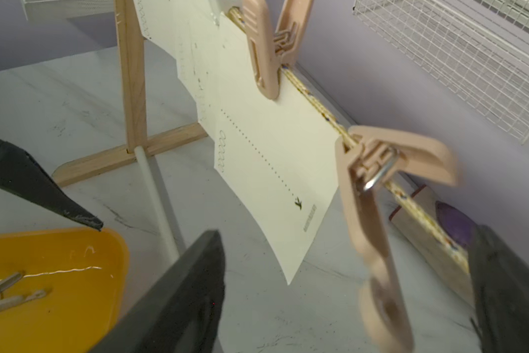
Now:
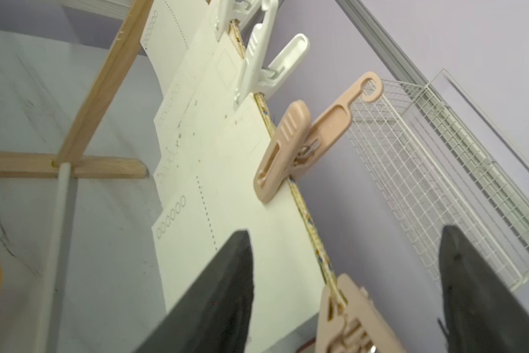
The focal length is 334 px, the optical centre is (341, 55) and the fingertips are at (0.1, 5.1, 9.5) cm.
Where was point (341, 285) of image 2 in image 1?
[355, 131]
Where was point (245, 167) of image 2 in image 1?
[248, 79]
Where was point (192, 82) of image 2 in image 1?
[186, 28]
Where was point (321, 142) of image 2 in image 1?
[298, 23]
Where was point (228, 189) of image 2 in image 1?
[246, 104]
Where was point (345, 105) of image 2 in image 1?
out of view
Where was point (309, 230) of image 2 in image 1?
[311, 101]
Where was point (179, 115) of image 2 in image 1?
[190, 62]
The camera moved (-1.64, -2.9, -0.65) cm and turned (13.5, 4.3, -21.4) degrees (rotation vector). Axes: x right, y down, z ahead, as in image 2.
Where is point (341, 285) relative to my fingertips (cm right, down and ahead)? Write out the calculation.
Same point in image 1: (355, 131)
Lens distortion: small, but non-square pixels can throw off triangulation
Depth ~ 12.0 cm
Right of the camera ~ 0.0 cm
Down from the camera ~ 7.7 cm
Offset = (right, down, depth) - fingertips = (0.0, 7.7, 12.0) - (0.1, 5.1, 9.5) = (-0.1, 2.6, 2.5) cm
Between the fingers? no
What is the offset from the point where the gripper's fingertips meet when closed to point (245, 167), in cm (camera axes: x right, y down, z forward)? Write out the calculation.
Same point in image 1: (248, 79)
Lens distortion: small, but non-square pixels can throw off triangulation
Depth ~ 17.2 cm
Right of the camera ~ -5.0 cm
Down from the camera ~ 5.4 cm
Offset = (right, down, depth) - fingertips = (-5.0, 5.4, 17.2) - (0.1, 5.1, 9.5) = (-5.1, 0.3, 7.7) cm
Between the fingers? no
